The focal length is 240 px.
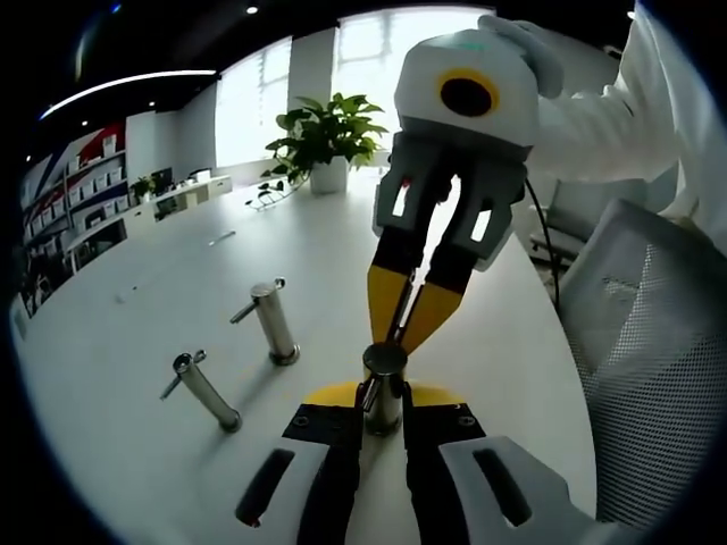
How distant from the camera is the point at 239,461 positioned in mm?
95

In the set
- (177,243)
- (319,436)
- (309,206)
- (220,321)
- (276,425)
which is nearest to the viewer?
(319,436)

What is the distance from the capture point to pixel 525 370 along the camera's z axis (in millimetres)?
162

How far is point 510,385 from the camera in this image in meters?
0.152

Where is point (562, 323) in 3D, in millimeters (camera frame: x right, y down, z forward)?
(220, 54, 222)

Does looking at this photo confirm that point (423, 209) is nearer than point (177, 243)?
Yes

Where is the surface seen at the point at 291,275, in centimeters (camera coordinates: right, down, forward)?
(-11.1, -0.3, 29.1)

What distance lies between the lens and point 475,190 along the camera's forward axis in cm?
11.7

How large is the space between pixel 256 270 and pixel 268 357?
6.48 inches

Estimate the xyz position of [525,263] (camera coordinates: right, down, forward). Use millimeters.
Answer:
(237, -22, 337)

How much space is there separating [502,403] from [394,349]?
10.7 centimetres

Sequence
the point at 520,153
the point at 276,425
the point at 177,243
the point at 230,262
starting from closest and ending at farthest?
the point at 520,153, the point at 276,425, the point at 230,262, the point at 177,243

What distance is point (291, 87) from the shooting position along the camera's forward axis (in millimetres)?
2105

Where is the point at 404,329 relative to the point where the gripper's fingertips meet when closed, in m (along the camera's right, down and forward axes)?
(0.010, -0.032, 0.005)

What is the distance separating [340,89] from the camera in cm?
204.3

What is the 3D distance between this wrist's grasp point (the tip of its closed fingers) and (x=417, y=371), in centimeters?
6.1

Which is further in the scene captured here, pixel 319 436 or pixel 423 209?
pixel 423 209

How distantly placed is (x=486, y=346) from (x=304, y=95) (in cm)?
306.9

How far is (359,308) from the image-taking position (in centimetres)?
23.7

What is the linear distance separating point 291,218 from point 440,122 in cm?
47.3

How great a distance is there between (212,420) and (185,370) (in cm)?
6.5

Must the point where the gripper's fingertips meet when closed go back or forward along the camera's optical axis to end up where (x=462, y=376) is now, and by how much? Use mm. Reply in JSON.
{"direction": "forward", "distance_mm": 48}

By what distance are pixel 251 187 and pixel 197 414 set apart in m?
1.202

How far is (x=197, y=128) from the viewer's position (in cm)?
290.1

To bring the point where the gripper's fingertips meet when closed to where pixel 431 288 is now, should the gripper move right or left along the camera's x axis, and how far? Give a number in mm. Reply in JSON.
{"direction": "right", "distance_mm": 22}

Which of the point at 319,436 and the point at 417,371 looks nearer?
the point at 319,436

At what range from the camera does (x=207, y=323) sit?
201 millimetres
